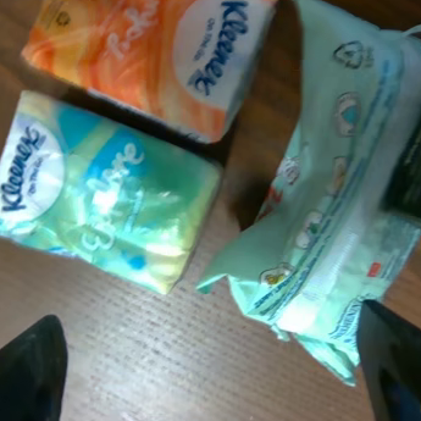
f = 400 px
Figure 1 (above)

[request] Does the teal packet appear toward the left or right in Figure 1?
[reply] left
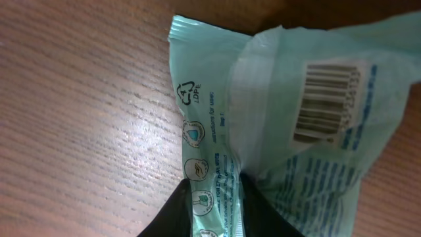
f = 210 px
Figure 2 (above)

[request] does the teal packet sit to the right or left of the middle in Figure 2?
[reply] right
